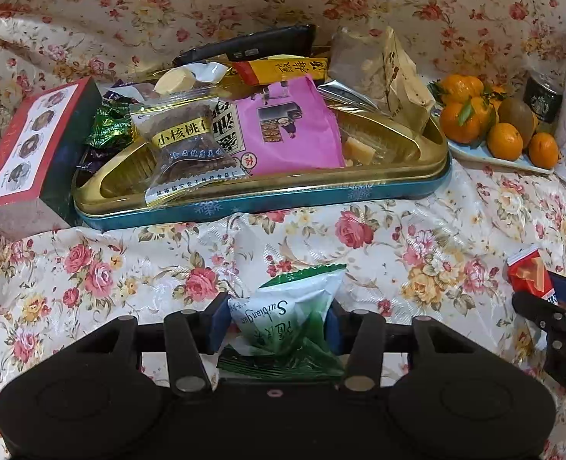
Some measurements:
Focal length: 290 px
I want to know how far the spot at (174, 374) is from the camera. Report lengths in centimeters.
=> 6.2 centimeters.
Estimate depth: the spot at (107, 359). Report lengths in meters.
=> 0.060 meters.
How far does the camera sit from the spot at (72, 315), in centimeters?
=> 15.4 centimeters.
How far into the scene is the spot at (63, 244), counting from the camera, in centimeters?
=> 17.8 centimeters.
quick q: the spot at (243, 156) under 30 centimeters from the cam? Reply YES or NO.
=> YES.
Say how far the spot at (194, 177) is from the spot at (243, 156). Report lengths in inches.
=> 1.3 inches.
